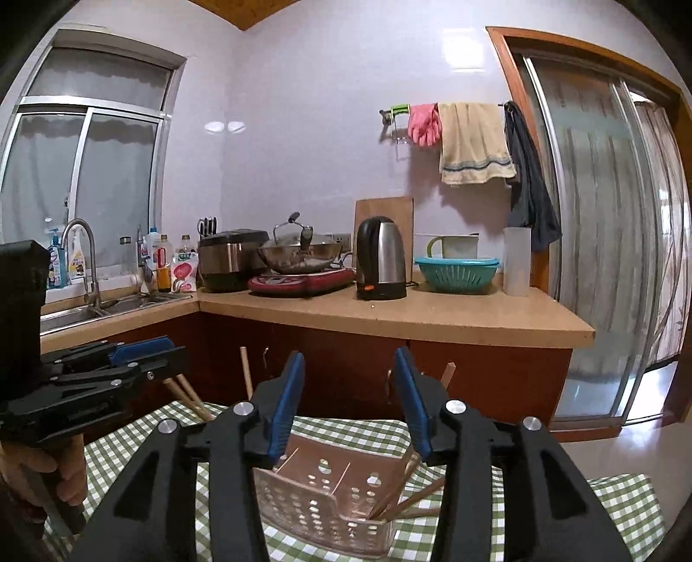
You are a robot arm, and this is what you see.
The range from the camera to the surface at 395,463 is 21 centimeters.
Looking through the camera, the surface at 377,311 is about 61 centimeters away.
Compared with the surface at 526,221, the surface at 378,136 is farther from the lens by 27 centimeters.
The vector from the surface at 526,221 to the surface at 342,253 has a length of 78 centimeters.
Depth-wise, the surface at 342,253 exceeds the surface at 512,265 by 47 centimeters.
